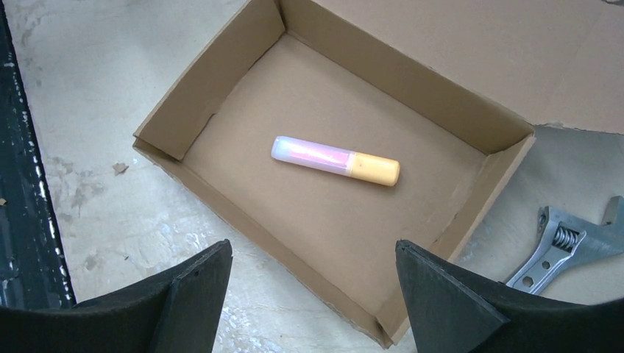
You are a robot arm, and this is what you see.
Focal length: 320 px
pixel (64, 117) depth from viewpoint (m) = 0.349
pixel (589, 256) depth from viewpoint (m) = 0.255
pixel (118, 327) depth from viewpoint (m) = 0.063
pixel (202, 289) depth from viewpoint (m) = 0.107
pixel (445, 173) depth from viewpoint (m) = 0.292
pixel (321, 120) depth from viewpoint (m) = 0.316
